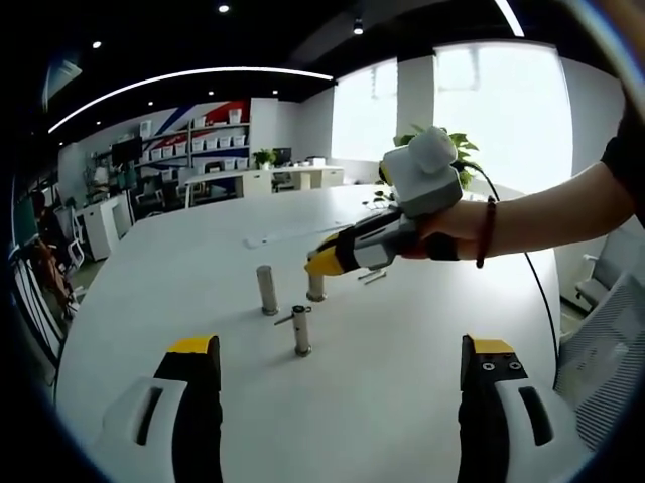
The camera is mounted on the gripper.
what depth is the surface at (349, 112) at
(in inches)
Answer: 142.7 in
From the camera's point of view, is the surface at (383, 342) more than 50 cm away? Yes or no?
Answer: no
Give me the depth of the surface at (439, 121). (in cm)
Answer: 216.3 cm
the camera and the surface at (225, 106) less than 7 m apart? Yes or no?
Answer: yes
